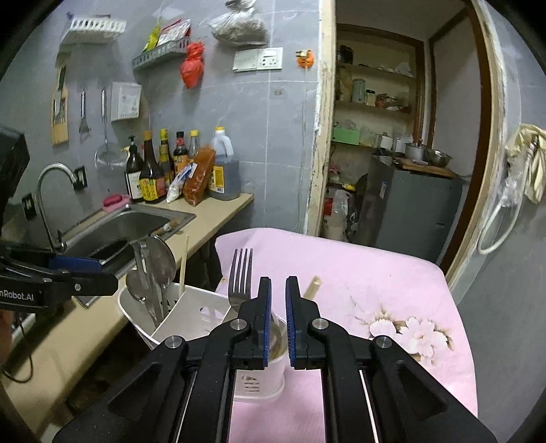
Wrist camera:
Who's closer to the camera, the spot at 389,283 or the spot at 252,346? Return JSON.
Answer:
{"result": "spot at 252,346"}
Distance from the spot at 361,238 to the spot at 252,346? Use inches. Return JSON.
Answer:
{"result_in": 61.2}
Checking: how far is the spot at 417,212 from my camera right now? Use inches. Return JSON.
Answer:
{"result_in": 37.2}
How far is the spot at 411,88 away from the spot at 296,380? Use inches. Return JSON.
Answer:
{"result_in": 87.7}
